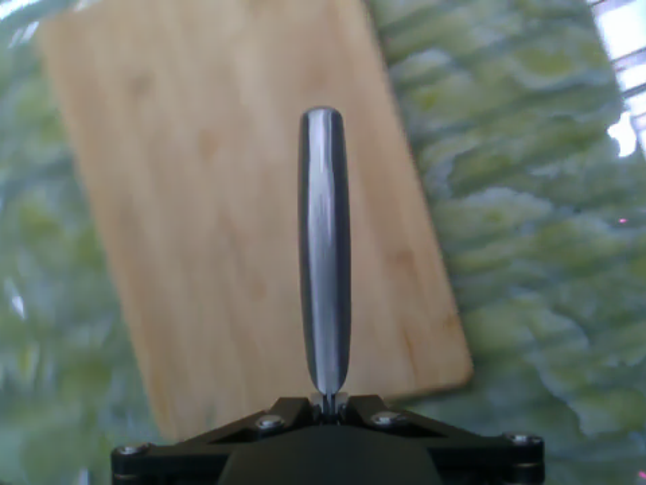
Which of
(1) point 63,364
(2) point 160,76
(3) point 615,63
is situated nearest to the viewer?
(3) point 615,63

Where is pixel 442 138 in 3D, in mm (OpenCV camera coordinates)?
(82, -72, 415)

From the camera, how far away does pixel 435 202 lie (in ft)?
1.377

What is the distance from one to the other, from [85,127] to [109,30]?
71mm

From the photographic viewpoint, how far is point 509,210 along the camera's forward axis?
411 millimetres

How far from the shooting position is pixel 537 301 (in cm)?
41.2

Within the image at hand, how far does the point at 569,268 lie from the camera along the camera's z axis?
0.406m

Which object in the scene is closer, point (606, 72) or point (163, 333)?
point (606, 72)

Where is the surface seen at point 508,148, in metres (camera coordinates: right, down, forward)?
(0.125, -0.063, 0.407)

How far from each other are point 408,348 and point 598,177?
17.0 cm

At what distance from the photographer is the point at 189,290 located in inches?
17.54

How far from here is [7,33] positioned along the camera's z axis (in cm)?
47.1

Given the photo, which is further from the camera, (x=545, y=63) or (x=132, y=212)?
(x=132, y=212)

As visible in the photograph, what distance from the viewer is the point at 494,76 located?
0.405 m

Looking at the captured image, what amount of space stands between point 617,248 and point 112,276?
1.194 ft

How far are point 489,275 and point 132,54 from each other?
0.296 meters

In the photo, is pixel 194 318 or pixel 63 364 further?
pixel 63 364

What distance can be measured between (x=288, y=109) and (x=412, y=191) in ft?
0.335

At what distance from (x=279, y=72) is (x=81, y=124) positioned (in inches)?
6.04

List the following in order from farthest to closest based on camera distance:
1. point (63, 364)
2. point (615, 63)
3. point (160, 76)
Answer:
point (63, 364) → point (160, 76) → point (615, 63)

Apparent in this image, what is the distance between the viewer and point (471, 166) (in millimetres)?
413

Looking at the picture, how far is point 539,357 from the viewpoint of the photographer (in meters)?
0.415

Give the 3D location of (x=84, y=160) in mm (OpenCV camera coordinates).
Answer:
(-175, -60, 453)
